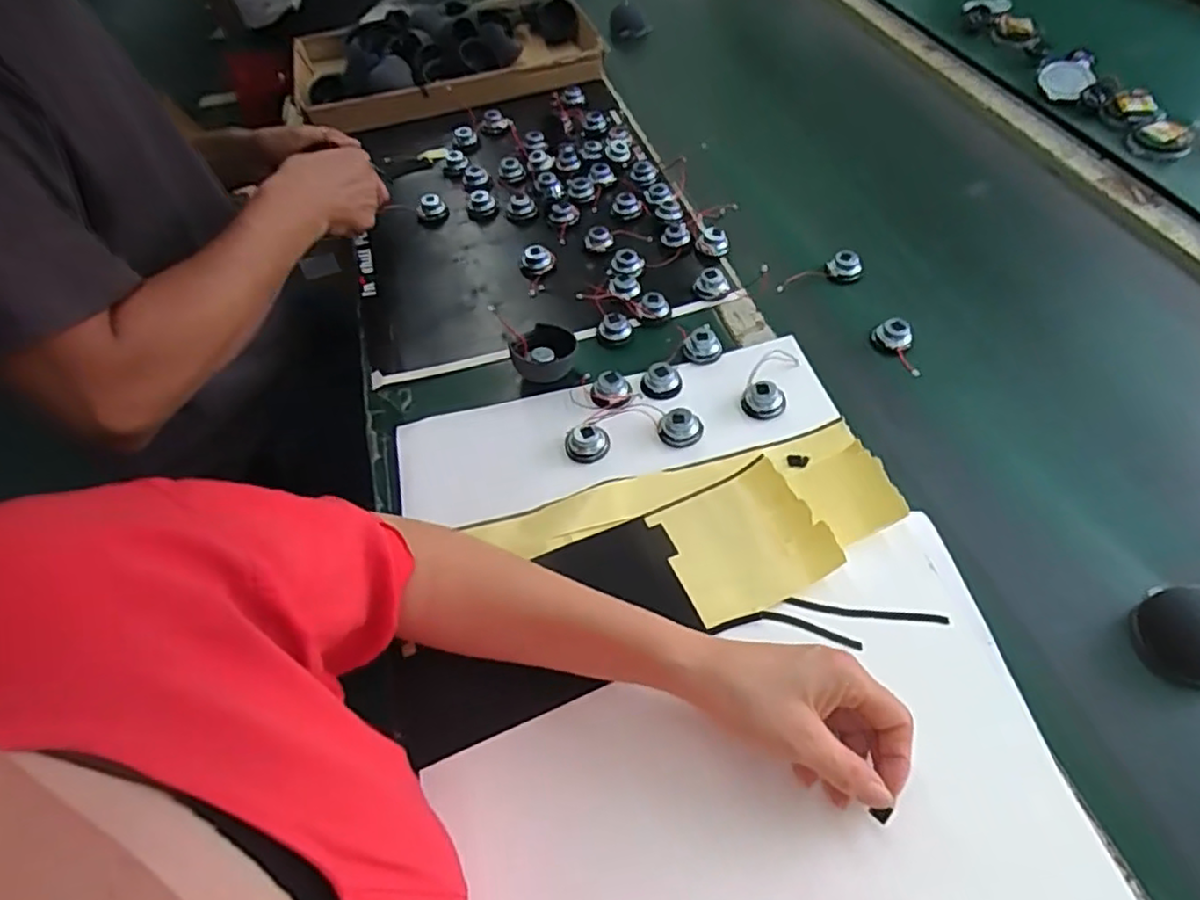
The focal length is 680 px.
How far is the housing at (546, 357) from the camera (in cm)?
62.1
